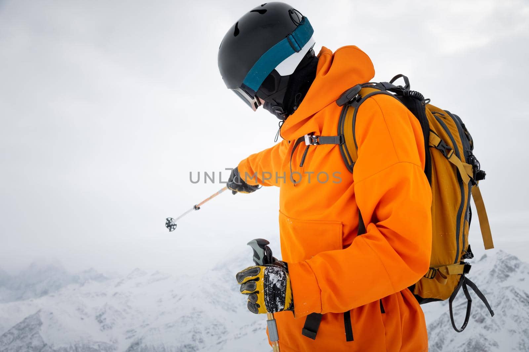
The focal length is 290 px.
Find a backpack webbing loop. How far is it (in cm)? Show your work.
Location: (468, 301)
Endpoints: (460, 332), (470, 281)
Apparent size = √((470 − 460)² + (332 − 281)²) = 52 px
Actual size ≈ 12.8 cm
Depth = focal length × actual size ÷ apparent size = 290 × 12.8 ÷ 52 = 71.4 cm
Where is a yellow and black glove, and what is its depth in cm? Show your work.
Location: (266, 287)
Endpoints: (240, 271), (293, 305)
Apparent size = √((293 − 240)² + (305 − 271)²) = 63 px
Actual size ≈ 12.1 cm
Depth = focal length × actual size ÷ apparent size = 290 × 12.1 ÷ 63 = 55.7 cm
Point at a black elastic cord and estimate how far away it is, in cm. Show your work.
Location: (292, 154)
Endpoints: (294, 185), (298, 138)
Apparent size = √((298 − 294)² + (185 − 138)²) = 47 px
Actual size ≈ 11.7 cm
Depth = focal length × actual size ÷ apparent size = 290 × 11.7 ÷ 47 = 72.2 cm
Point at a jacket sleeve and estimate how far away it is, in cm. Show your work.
Location: (382, 218)
Endpoints: (344, 311), (411, 114)
Apparent size = √((411 − 344)² + (311 − 114)²) = 208 px
Actual size ≈ 37.7 cm
Depth = focal length × actual size ÷ apparent size = 290 × 37.7 ÷ 208 = 52.6 cm
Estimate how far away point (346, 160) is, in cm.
61.0
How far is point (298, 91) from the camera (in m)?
0.78
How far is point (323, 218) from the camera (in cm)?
65.1
